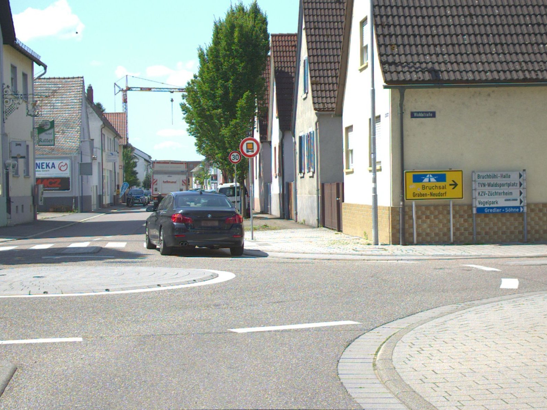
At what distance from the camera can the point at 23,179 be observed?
5266cm

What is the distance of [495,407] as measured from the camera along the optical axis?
7869mm

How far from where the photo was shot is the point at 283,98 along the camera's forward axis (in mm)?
59872

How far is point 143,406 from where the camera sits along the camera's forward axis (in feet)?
25.9

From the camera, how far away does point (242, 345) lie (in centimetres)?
1094

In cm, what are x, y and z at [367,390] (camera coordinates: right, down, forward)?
(70, 138, 877)

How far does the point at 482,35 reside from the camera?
28530 mm

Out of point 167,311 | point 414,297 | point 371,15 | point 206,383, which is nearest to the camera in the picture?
point 206,383

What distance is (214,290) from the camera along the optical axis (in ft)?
52.3

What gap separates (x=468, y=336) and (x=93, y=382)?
402 centimetres

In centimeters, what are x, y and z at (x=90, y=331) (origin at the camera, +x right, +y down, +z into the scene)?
(-187, 128, 1192)

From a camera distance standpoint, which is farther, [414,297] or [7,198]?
[7,198]

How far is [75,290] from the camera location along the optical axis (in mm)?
15818

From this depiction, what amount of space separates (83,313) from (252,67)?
40695mm

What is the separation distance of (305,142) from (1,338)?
37.8 metres

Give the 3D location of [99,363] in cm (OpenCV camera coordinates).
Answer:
(-147, 133, 989)

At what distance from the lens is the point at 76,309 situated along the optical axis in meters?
13.9

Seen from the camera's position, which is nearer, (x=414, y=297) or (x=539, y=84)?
(x=414, y=297)

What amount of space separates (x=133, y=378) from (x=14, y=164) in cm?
4272

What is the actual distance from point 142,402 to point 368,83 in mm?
25125

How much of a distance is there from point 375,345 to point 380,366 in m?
1.24

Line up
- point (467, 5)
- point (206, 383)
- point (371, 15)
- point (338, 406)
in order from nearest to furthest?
point (338, 406) → point (206, 383) → point (467, 5) → point (371, 15)

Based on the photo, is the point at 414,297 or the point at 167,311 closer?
the point at 167,311
